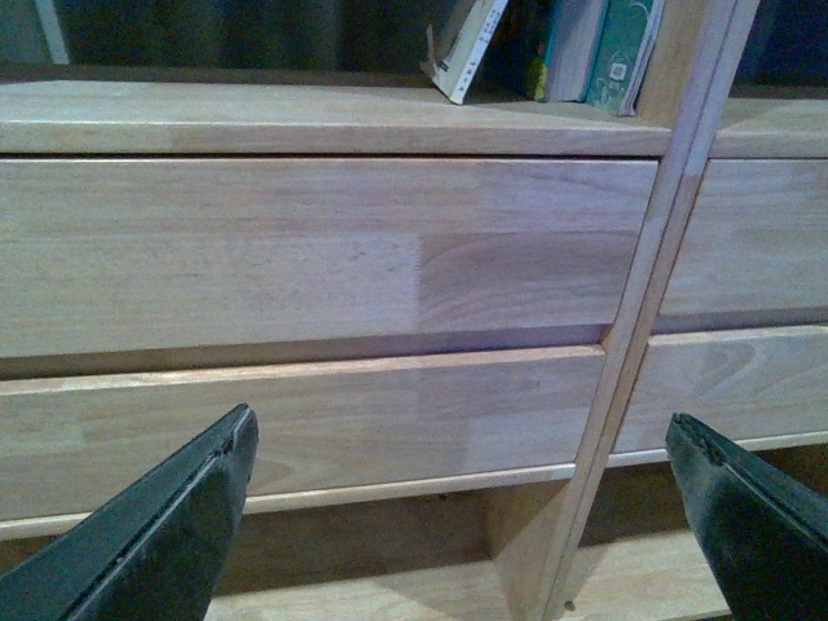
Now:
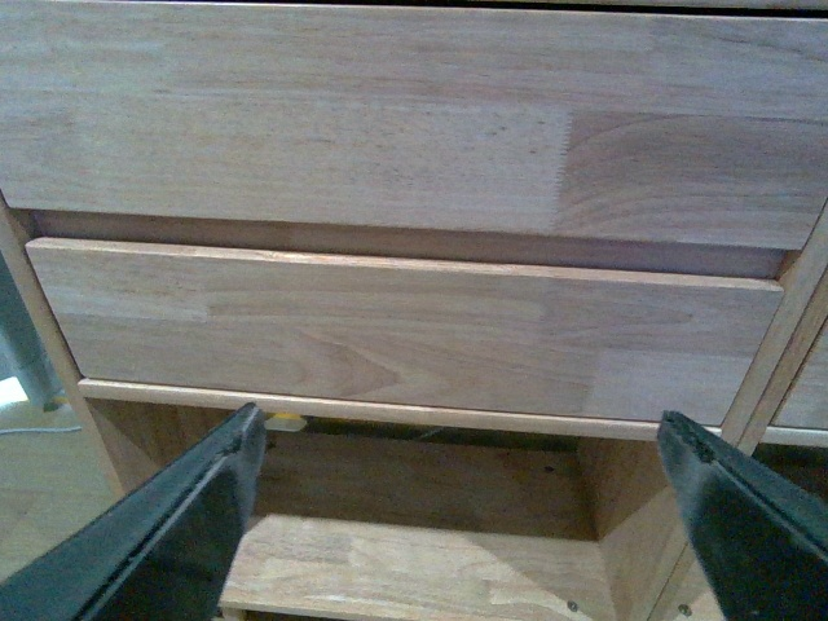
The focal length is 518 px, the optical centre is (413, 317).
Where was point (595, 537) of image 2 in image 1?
[489, 558]
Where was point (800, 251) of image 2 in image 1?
[612, 324]
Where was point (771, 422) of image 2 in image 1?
[611, 451]
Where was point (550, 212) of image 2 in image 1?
[412, 316]
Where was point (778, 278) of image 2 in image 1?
[600, 343]
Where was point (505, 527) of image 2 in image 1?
[408, 564]
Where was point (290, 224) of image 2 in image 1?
[165, 348]
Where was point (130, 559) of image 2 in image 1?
on the gripper
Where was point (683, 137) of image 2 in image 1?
[514, 249]
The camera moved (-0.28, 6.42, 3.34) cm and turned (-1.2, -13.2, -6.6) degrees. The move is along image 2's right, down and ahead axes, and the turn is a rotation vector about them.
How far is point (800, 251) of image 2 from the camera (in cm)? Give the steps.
Match in image 1: (612, 324)
Lens distortion: small
With the camera's turn undone = (612, 324) rotated by (1.2, 13.2, 6.6) degrees = (763, 347)
Disparity in y = 347 - 251 = 96 px
Pixels from centre = 347 - 317 = 30 px
Depth = (focal length * move down - pixels from centre * move ahead) / disparity = (518 * 6.42 - 30 * 3.34) / 96 = (3325.56 - 100.2) / 96 = 3225.36 / 96 = 33.6 cm
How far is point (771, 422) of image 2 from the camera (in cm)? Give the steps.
Match in image 1: (611, 451)
Lens distortion: small
With the camera's turn undone = (611, 451) rotated by (1.2, 13.2, 6.6) degrees = (743, 487)
Disparity in y = 487 - 422 = 65 px
Pixels from centre = 487 - 317 = 170 px
Depth = (focal length * move down - pixels from centre * move ahead) / disparity = (518 * 6.42 - 170 * 3.34) / 65 = (3325.56 - 567.8) / 65 = 2757.76 / 65 = 42.4 cm
